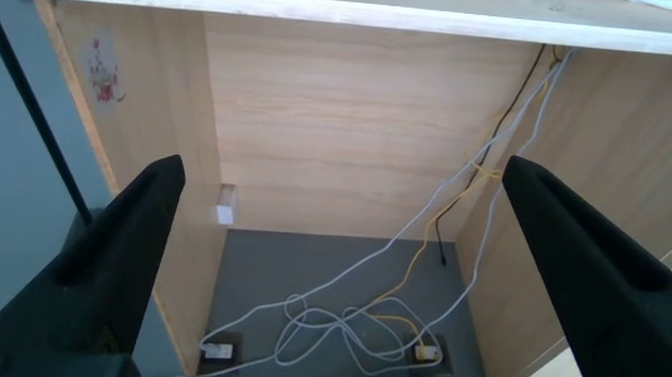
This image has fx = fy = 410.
### Need the farther of point x=335, y=184 and point x=388, y=10 from the camera.
Point x=335, y=184.

### If I'm looking through this camera, how far away is point x=276, y=298? Measure in mm.
1163 millimetres.

### Does point x=188, y=283 fall at a range of less than 670 millimetres from the camera?
No.

### Give the depth of point x=358, y=151 relative to the camera. Measure in mm.
1083 millimetres.

### Which one is more in the foreground, point x=208, y=3 or point x=602, y=106?
Point x=208, y=3.

### Distance of point x=276, y=298 relative to point x=358, y=151? Measure in mm.
463 millimetres.

